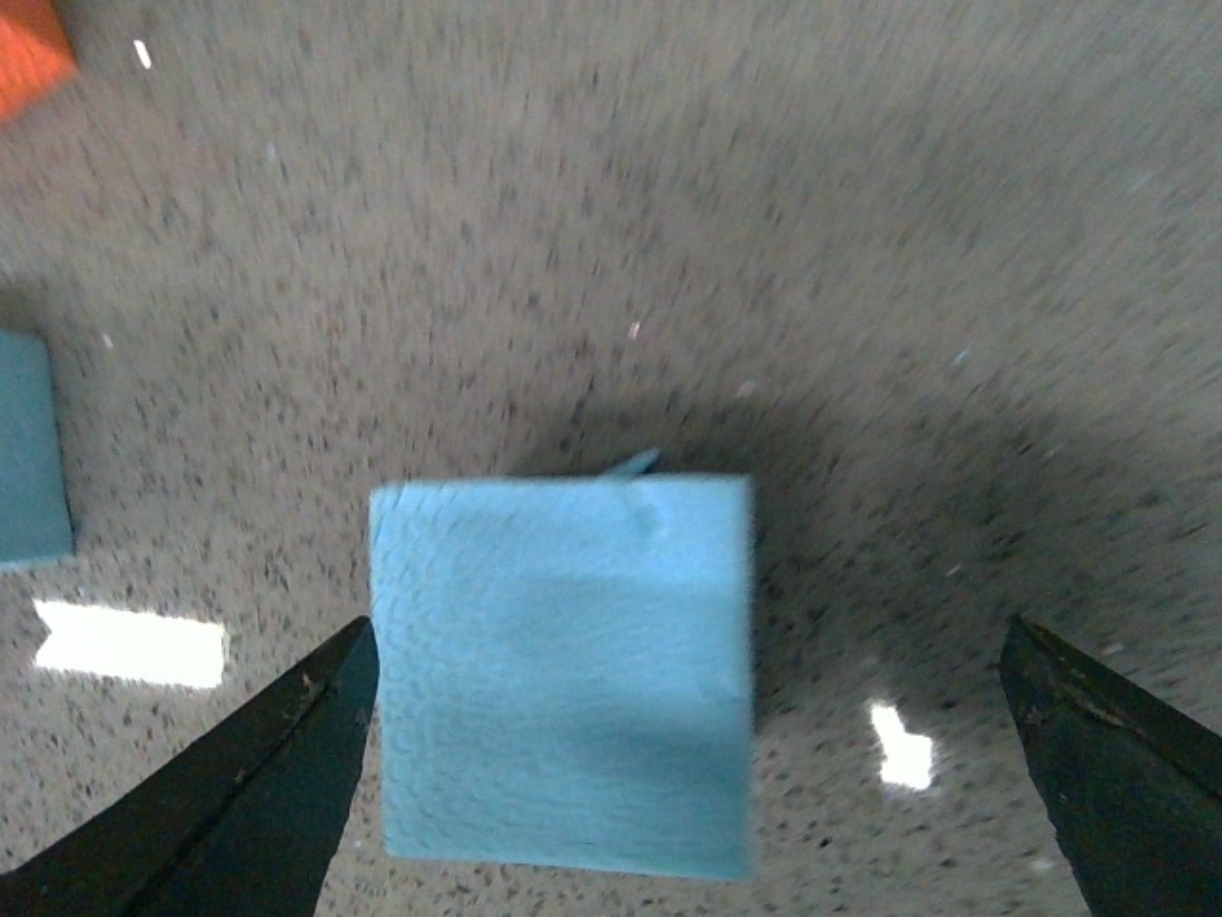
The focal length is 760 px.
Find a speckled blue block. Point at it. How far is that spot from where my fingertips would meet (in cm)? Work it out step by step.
Where the fingertips would meet: pixel (671, 638), depth: about 10.0 cm
Speckled blue block: pixel (562, 621), depth: about 11.1 cm
Forward = object depth - fingertip depth = 11.1 - 10.0 = 1.1 cm
Right of the fingertips: about -1.5 cm
Down from the fingertips: about 0.0 cm
Total distance = sqrt(forward^2 + right^2 + down^2) = sqrt(1.1^2 + (-1.5)^2 + 0.0^2) = 1.9 cm
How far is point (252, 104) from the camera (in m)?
0.199
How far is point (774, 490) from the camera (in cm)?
16.8
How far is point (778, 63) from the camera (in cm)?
17.2
